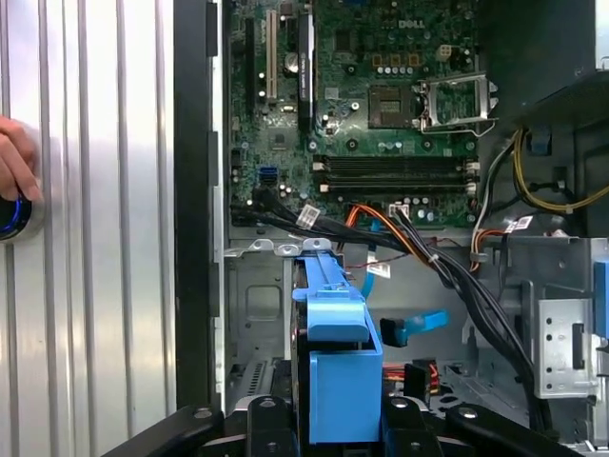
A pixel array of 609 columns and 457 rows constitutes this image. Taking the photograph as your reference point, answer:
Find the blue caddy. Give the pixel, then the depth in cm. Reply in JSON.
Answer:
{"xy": [335, 352], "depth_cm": 11.0}

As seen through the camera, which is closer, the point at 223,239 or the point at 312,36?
the point at 223,239

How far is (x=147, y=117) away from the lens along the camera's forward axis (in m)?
0.389

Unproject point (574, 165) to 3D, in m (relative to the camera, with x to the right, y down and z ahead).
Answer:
(0.282, -0.070, 0.387)

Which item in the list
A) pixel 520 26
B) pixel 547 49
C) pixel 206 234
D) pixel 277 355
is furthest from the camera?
pixel 277 355

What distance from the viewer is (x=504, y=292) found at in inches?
15.10

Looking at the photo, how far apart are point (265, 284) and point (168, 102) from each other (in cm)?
21.3

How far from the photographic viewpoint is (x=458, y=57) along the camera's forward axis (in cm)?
37.0

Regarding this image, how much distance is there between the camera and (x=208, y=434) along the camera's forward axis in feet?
0.335

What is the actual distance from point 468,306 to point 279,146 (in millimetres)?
222

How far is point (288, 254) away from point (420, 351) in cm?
23.5

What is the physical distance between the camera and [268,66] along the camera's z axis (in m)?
0.357

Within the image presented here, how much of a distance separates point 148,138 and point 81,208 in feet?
0.331

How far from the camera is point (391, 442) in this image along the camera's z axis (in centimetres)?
9.3

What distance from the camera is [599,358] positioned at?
0.229 m

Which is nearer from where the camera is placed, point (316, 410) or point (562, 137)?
point (316, 410)

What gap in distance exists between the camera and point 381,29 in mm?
374

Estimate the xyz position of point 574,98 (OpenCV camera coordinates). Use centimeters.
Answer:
(20.5, -10.1, 28.2)
